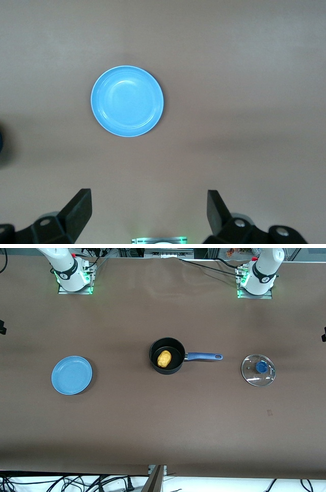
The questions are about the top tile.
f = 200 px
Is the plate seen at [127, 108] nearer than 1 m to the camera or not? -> Yep.
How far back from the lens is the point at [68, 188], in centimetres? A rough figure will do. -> 63 cm.
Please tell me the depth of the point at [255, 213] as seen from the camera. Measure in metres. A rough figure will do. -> 0.66 m.
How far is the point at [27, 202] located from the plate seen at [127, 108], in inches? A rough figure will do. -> 18 in.
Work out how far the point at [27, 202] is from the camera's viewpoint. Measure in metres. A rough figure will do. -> 0.64 m.
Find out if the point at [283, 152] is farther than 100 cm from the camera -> Nope.
